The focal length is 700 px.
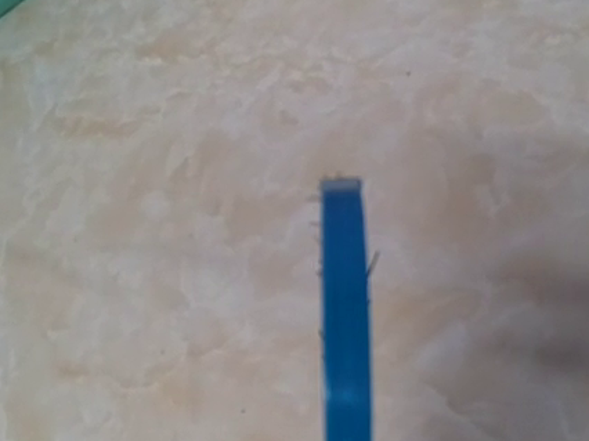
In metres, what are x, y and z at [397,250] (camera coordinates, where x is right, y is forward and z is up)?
(0.040, 0.271, -0.012)

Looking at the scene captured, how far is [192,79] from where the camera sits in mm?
358

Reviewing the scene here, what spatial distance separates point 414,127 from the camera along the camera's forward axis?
294 millimetres

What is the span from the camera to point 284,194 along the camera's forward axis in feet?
0.995

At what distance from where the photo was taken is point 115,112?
0.370 meters

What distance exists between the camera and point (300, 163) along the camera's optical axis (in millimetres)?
308

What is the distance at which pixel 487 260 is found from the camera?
0.255 metres

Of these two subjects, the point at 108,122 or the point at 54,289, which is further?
the point at 108,122

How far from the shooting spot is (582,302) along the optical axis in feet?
0.769

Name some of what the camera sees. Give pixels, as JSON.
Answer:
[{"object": "brush", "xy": [346, 361]}]

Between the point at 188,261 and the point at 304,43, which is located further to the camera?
the point at 304,43

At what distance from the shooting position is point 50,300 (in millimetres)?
327

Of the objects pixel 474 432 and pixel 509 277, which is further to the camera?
pixel 509 277

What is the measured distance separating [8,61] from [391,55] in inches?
10.15

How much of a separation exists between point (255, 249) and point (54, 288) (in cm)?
10.6

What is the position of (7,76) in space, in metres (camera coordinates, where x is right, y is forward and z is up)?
(-0.181, 0.427, 0.091)

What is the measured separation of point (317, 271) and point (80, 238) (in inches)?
5.02

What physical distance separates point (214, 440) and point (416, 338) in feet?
0.284
